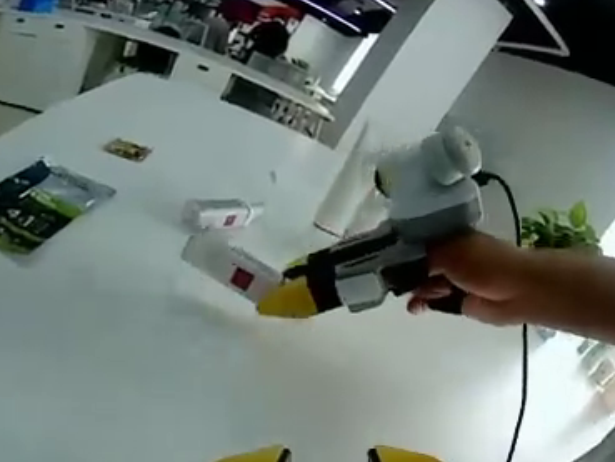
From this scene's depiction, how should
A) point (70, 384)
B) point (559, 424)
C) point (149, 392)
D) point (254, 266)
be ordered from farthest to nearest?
point (559, 424) > point (254, 266) > point (149, 392) > point (70, 384)

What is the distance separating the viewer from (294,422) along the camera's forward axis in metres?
0.227

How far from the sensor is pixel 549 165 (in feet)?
7.607

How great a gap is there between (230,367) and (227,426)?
5.2 centimetres

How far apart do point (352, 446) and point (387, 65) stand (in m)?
2.819

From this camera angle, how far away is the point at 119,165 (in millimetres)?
418

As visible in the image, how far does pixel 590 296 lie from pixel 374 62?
118.30 inches

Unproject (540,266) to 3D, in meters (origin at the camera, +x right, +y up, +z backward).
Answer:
(0.170, -0.019, -0.216)

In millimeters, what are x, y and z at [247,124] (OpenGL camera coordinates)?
(-166, 299, -941)

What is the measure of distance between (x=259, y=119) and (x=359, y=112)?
71.74 inches

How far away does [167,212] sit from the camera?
38.3 centimetres

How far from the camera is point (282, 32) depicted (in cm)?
372.1

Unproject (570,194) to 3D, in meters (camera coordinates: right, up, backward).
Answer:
(1.943, 0.361, -2.091)

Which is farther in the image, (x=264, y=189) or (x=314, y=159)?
(x=314, y=159)

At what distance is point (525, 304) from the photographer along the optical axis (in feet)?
0.734

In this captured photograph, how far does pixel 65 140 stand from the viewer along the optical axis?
0.403 metres

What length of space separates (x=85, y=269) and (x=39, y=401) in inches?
5.00

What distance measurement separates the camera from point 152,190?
40.6 cm

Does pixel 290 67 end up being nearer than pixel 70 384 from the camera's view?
No

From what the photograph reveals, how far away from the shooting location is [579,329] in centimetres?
20.6

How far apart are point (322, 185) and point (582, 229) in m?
0.890

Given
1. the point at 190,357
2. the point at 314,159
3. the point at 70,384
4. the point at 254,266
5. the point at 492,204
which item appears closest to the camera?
the point at 70,384

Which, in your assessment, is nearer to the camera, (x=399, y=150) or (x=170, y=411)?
(x=170, y=411)
